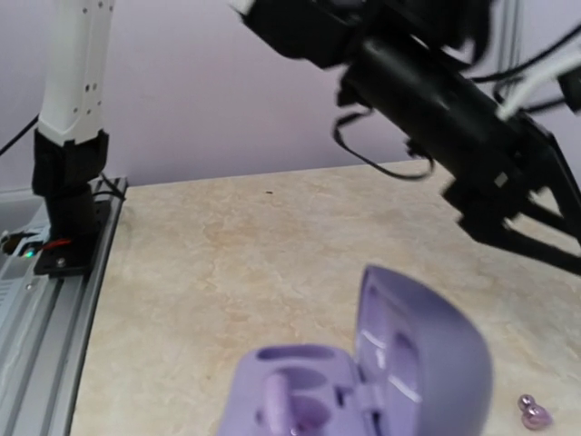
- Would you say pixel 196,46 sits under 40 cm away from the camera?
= Nope.
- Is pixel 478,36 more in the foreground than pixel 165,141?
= Yep.
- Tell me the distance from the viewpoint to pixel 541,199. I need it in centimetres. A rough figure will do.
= 66
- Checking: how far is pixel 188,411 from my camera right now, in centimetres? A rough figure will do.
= 33
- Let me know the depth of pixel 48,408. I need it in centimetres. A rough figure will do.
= 32
